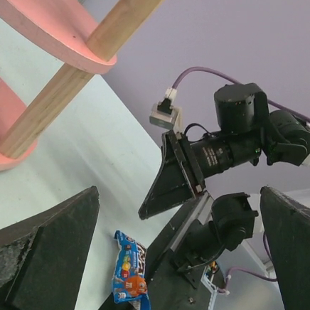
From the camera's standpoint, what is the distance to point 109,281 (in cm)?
36.6

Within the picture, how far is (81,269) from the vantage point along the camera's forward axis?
128mm

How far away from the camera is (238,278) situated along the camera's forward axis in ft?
2.096

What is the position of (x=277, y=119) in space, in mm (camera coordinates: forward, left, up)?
(405, -186, 54)

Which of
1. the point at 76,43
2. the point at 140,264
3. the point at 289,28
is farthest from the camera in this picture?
the point at 289,28

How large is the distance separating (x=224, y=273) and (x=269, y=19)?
2.164ft

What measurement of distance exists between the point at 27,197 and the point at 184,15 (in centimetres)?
67.3

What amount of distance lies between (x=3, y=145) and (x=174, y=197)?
21.9cm

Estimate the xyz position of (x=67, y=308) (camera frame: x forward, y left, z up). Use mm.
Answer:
(112, 35, -61)

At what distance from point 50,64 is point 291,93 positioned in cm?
61.4

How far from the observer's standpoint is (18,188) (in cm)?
35.9

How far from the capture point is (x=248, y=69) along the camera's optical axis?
0.761 m

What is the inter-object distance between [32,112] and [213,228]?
367 millimetres

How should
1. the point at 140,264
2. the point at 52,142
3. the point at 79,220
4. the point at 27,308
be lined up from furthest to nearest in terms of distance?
the point at 52,142 > the point at 140,264 > the point at 79,220 > the point at 27,308

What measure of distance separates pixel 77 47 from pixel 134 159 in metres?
0.411

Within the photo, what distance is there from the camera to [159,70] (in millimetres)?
847

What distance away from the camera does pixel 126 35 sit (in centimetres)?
27.6

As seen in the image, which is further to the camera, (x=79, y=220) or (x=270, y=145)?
(x=270, y=145)

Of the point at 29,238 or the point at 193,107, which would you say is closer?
the point at 29,238

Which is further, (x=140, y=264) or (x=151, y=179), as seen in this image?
(x=151, y=179)

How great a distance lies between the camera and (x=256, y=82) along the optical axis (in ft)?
2.485

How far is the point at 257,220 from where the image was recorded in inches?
18.68

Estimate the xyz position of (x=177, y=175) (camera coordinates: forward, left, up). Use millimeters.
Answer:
(386, -32, -28)
